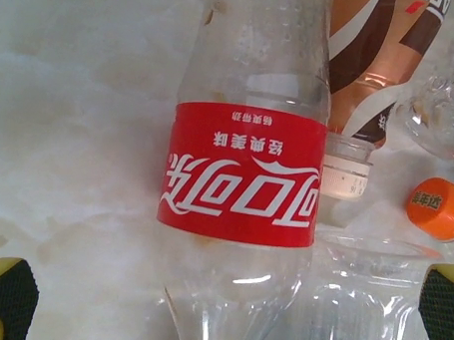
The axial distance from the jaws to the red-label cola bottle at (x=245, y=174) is 43 millimeters.
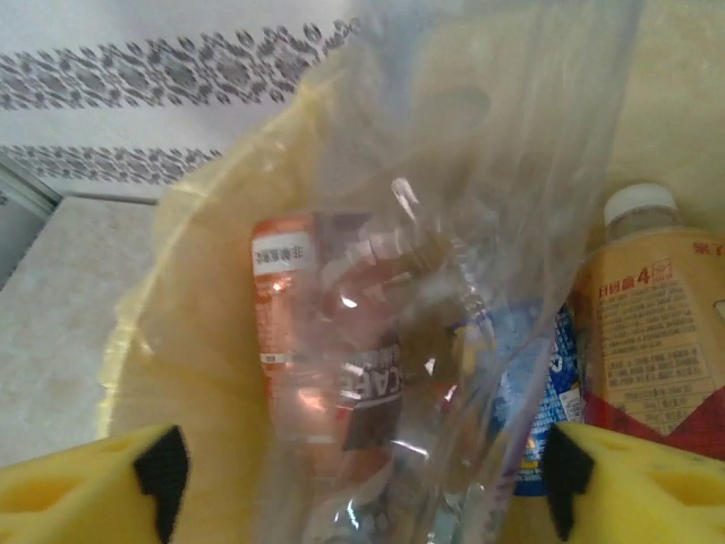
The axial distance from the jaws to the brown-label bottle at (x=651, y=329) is 58 millimeters.
